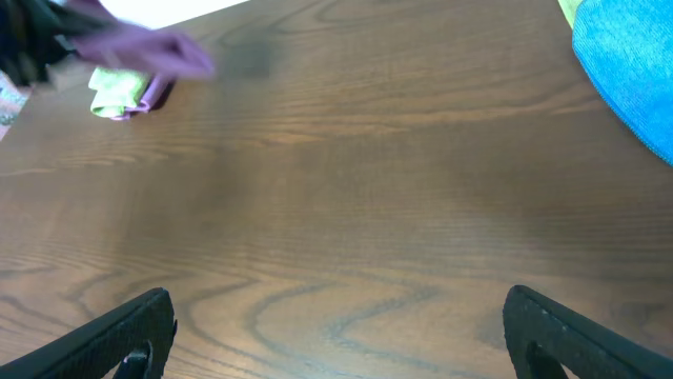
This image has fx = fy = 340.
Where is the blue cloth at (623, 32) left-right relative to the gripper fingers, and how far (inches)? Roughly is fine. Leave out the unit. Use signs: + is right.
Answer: +11
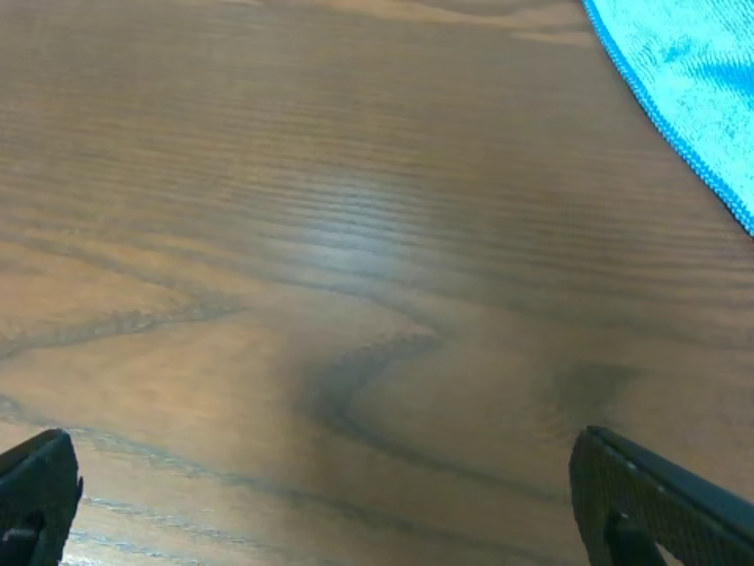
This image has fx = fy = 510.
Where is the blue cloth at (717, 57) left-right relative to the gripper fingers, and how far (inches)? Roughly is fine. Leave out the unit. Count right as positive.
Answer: +8
